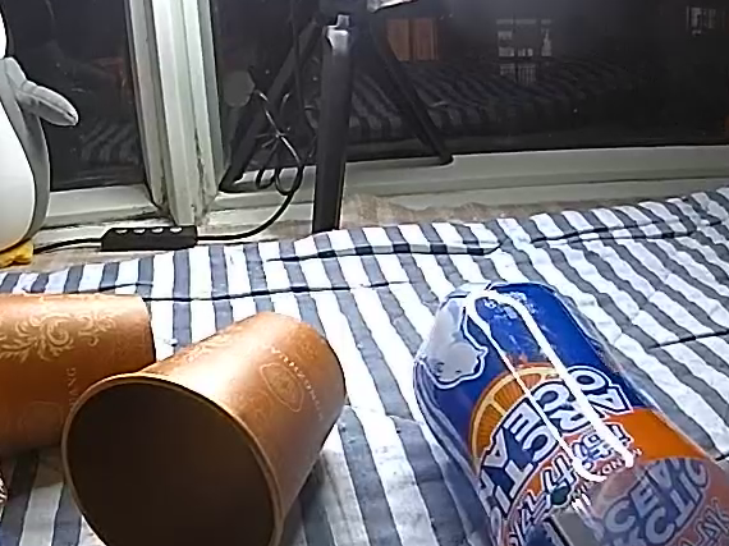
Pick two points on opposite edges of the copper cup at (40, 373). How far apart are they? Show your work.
Physical size ≈ 5.8 cm
Endpoints: (40, 446), (42, 294)
Size in pixels = √((42 - 40)² + (446 - 294)²) = 152 px
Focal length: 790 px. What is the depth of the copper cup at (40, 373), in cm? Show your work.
Depth = focal length × physical size / size in pixels = 790 × 5.8 / 152 = 30.1 cm
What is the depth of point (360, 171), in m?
0.62
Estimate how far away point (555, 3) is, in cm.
59.3
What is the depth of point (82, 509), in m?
0.24
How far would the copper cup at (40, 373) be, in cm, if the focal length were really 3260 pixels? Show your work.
Depth = focal length × physical size / size in pixels = 3260 × 5.8 / 152 = 124.4 cm
